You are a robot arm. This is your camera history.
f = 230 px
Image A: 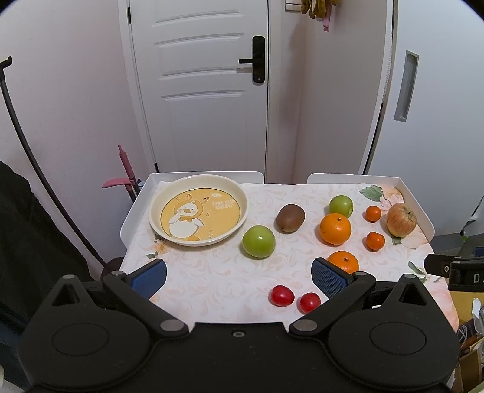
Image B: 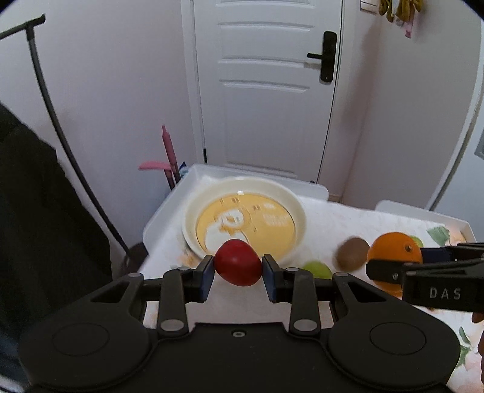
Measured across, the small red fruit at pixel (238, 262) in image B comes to 3 cm.
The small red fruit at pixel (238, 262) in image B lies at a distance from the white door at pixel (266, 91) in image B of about 116 cm.
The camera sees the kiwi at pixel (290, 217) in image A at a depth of 41 cm.
